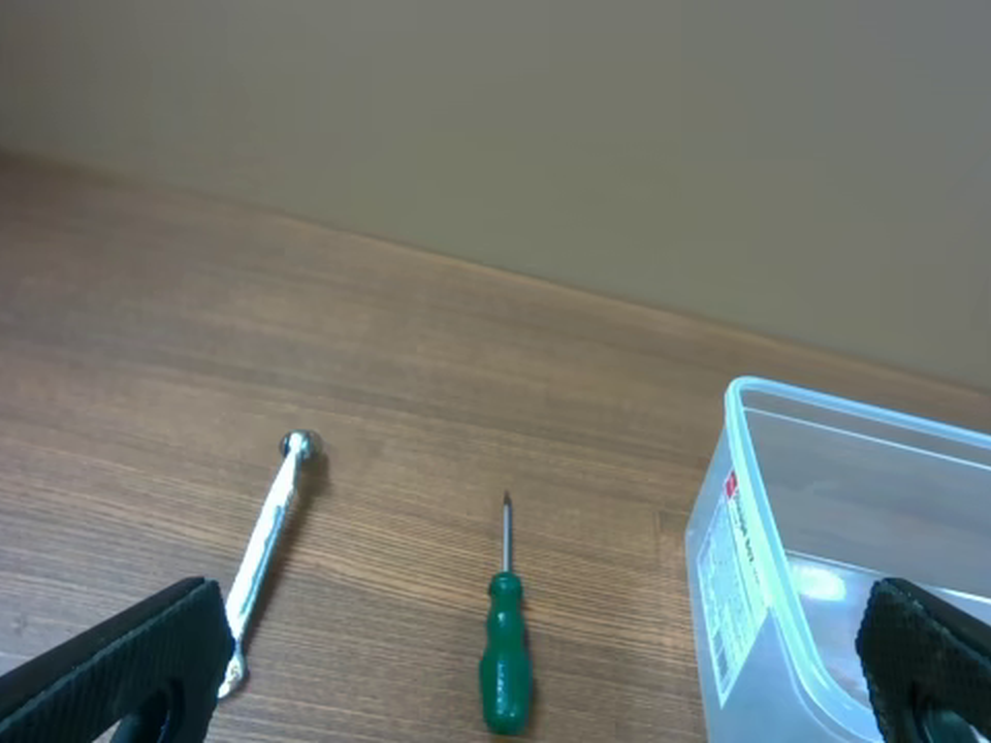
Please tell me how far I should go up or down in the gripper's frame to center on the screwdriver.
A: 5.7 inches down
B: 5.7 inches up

A

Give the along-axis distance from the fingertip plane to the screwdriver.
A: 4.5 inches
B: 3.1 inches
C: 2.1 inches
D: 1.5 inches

A

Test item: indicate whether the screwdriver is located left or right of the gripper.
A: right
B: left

B

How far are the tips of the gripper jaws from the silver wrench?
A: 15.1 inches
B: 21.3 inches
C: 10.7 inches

C

